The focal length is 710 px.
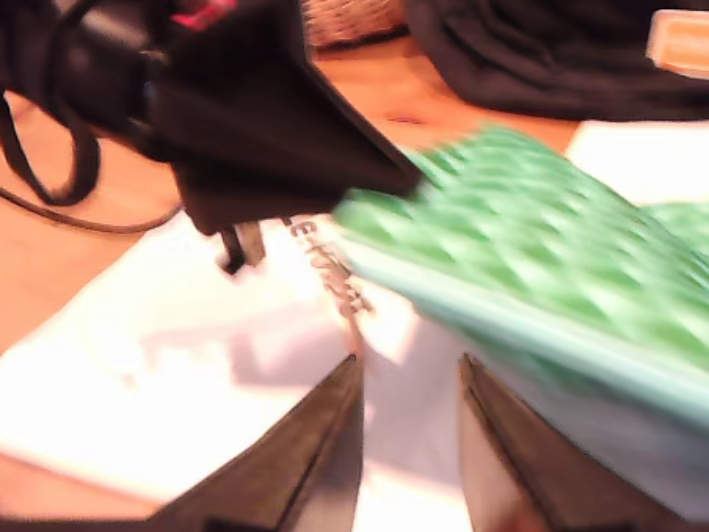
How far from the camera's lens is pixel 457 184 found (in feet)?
0.75

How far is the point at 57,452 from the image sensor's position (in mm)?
316

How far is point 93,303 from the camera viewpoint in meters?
0.40

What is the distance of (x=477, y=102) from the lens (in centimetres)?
48.5

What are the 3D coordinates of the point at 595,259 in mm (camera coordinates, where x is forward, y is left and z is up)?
(188, -65, 2)

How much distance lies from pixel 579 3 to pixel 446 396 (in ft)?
1.17

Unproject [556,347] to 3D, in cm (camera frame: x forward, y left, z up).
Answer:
(17.0, -4.9, -2.0)

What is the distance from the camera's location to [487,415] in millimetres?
105

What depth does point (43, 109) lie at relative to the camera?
27.5 centimetres

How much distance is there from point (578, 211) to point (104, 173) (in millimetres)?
425

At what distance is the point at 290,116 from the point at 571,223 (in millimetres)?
97

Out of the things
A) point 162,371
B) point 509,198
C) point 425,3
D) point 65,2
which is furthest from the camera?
point 425,3

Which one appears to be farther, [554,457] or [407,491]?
[407,491]

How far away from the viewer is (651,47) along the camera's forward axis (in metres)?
0.47

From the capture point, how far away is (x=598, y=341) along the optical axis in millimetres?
167

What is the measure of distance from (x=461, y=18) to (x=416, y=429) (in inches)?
13.30

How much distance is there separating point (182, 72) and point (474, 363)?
0.463 feet

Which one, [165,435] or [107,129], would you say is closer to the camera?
[107,129]

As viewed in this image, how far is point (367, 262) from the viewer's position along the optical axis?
0.20m

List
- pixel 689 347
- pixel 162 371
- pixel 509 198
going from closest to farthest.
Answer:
pixel 689 347
pixel 509 198
pixel 162 371

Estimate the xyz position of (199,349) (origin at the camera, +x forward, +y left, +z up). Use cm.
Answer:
(34.7, 7.3, -3.9)

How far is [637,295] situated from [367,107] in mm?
378
